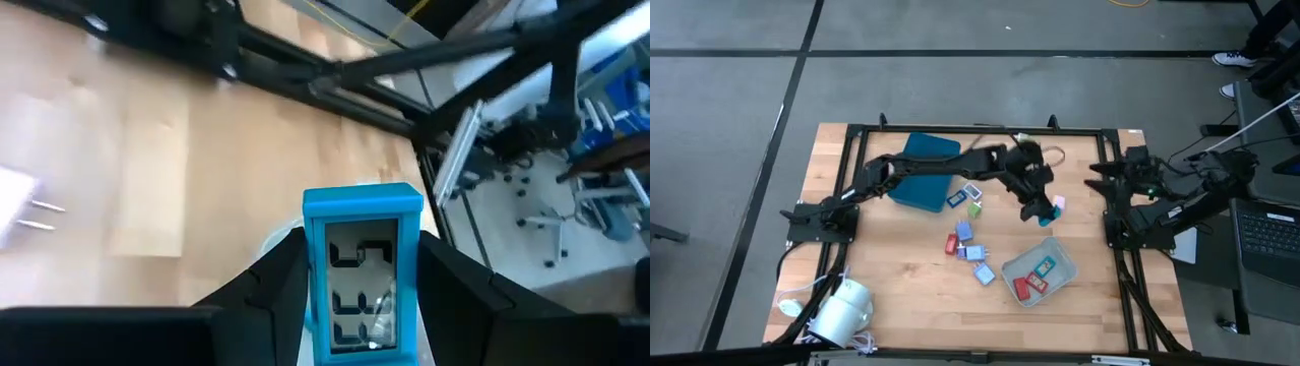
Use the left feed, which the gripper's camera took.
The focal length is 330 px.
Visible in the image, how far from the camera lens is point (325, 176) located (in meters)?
0.366

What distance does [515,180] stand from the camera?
2923 millimetres

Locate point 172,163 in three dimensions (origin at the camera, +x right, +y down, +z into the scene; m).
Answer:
(-0.127, -0.019, 0.268)

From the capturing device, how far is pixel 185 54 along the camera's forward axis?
11.67 inches

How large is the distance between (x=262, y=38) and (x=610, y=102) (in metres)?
3.730

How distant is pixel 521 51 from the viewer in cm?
38.1

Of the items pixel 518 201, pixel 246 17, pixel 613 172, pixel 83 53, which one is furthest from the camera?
pixel 518 201

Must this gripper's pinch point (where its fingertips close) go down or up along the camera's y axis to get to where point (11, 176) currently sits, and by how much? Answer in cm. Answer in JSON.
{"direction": "up", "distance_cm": 2.5}

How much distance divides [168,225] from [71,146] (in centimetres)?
8.5

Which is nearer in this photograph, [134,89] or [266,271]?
[266,271]

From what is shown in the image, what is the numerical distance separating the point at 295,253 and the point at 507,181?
3144mm

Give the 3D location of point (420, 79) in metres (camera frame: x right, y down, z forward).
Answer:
(0.770, -0.883, 2.711)

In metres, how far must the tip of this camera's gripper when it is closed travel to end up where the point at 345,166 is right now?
0.289

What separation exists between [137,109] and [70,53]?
0.064 metres

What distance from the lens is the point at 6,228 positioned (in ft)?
0.616

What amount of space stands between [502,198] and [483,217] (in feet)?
1.428

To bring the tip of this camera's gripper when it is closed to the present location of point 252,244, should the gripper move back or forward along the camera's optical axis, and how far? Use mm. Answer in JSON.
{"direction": "forward", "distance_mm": 168}

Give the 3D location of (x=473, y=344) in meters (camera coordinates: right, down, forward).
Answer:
(0.029, 0.031, 0.064)

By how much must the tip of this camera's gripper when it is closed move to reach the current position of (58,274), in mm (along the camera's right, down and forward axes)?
(-172, 34, 85)

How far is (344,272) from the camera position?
0.097 m

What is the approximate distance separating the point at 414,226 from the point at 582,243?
390.1 centimetres

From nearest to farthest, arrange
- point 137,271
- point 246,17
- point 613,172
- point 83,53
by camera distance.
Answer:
point 137,271 < point 83,53 < point 246,17 < point 613,172

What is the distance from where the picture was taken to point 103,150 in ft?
0.790

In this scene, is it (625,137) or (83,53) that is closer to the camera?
(83,53)

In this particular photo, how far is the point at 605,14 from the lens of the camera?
13.09 inches

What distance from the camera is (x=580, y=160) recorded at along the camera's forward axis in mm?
2460
